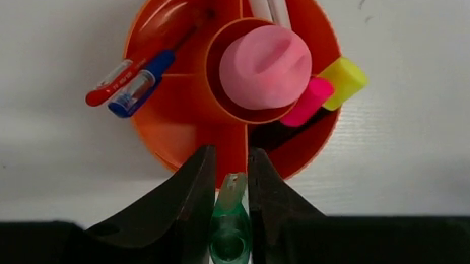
How much is the width of the pink cap at column 265, row 70? -> 0.046 metres.
How far apart, point to point, are the green highlighter at column 230, row 233 and the yellow cap at column 346, row 76? -> 0.161 metres.
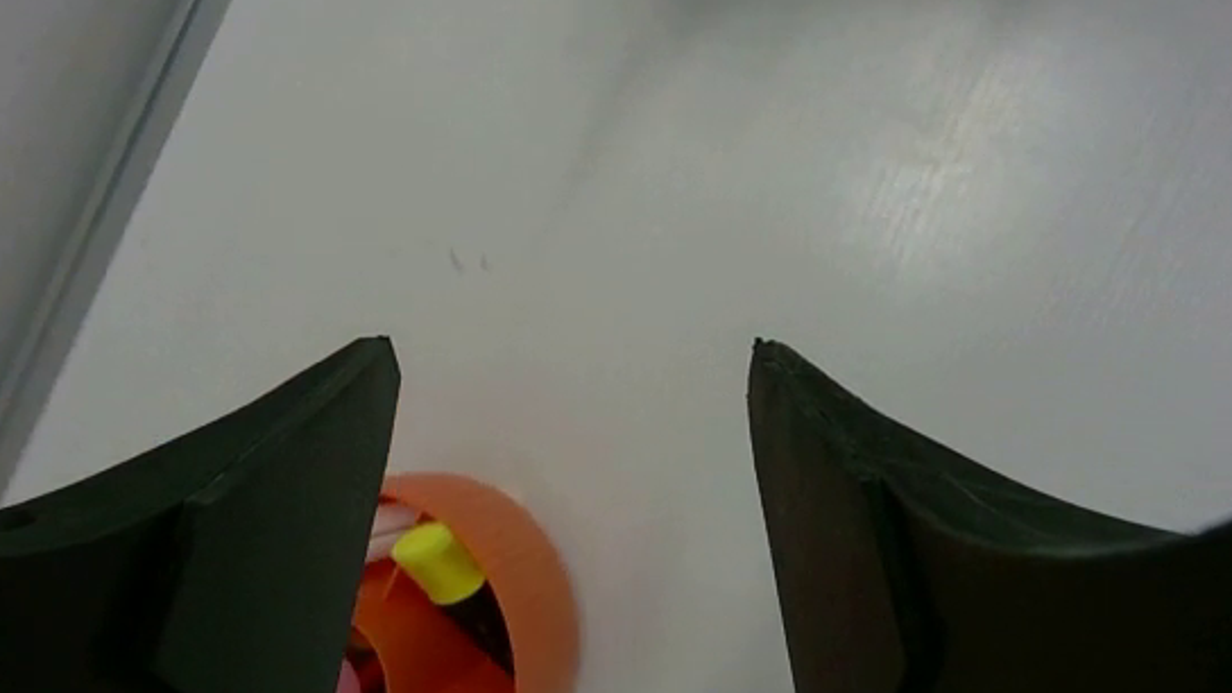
How much is the width of the yellow cap? -> 0.022 metres.
